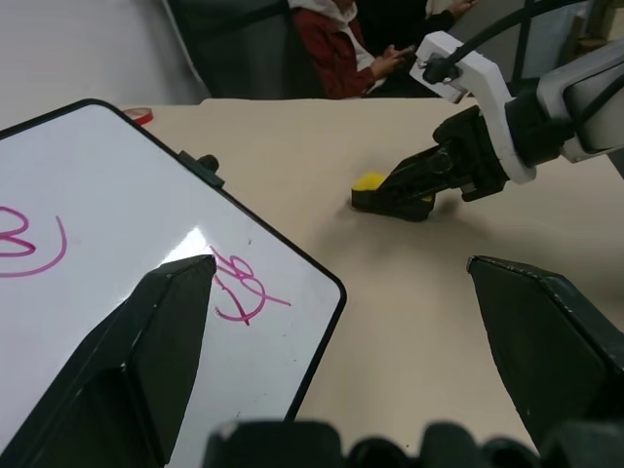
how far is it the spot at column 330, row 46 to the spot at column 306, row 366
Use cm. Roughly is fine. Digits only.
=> 117
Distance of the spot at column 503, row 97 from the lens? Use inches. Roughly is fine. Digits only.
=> 9
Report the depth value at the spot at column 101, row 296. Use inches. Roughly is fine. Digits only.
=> 7
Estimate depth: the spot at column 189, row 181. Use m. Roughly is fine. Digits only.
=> 0.23
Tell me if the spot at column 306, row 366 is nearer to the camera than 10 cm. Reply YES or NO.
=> NO
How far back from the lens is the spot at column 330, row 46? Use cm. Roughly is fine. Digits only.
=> 117
